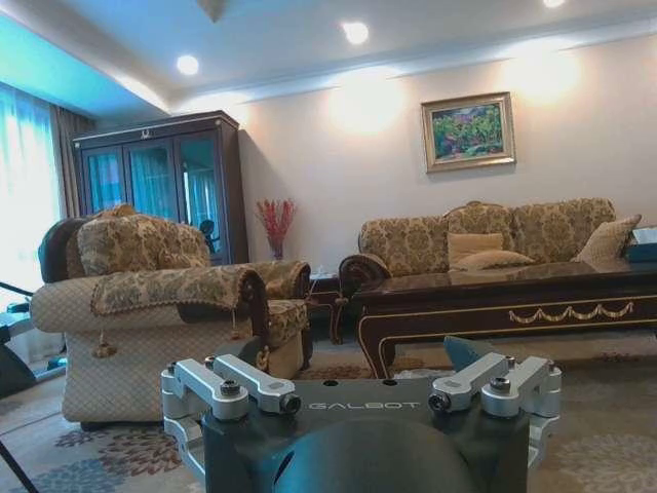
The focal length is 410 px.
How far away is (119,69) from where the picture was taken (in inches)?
136.49

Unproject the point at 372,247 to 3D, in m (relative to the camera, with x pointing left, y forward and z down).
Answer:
(-0.336, 3.606, -0.070)

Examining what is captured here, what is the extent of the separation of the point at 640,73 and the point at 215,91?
3.975 metres

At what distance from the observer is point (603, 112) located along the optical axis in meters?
3.613

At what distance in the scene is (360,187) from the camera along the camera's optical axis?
3958 mm

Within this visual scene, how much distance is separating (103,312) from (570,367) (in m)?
2.212

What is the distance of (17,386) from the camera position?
2565 mm

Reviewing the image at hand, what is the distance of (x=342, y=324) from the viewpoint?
10.821ft

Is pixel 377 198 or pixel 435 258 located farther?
pixel 377 198

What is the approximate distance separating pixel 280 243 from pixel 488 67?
2.553 m

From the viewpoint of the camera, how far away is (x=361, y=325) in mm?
1742

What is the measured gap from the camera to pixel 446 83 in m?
3.836

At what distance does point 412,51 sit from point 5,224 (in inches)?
154.80

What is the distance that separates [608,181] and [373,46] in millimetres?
2441

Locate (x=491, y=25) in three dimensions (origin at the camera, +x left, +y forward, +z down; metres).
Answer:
(-1.390, 3.583, -2.042)

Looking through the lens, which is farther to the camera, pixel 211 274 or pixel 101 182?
pixel 101 182

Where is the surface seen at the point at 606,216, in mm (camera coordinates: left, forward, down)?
(-2211, 3303, -319)

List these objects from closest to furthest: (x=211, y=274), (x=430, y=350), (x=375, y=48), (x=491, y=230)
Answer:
(x=211, y=274) < (x=430, y=350) < (x=491, y=230) < (x=375, y=48)

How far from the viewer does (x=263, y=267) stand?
99.81 inches

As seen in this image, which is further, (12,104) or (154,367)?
(12,104)

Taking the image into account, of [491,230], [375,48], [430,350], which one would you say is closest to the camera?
[430,350]

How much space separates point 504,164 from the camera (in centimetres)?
375.0

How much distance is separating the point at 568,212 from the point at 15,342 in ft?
15.114
